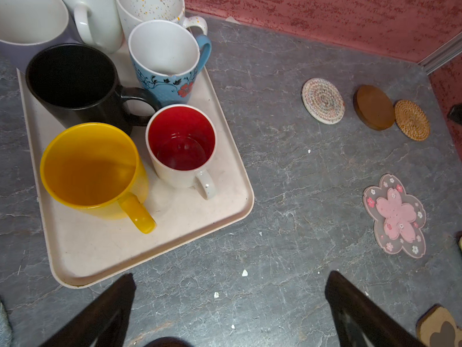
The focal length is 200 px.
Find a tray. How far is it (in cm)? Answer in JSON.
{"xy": [94, 247], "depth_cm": 24.7}
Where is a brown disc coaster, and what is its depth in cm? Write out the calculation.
Pixel: (374, 106)
Endpoints: (357, 91), (391, 125)
Size in the image = √((391 - 357)² + (125 - 91)²) = 48 px
True size ≈ 10.8 cm
Distance from the camera = focal length × true size / size in the image = 200 × 10.8 / 48 = 45.0 cm
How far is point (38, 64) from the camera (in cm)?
20.2
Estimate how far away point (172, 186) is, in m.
0.293
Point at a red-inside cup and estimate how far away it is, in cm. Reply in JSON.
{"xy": [181, 133], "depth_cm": 29.9}
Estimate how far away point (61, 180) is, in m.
0.194
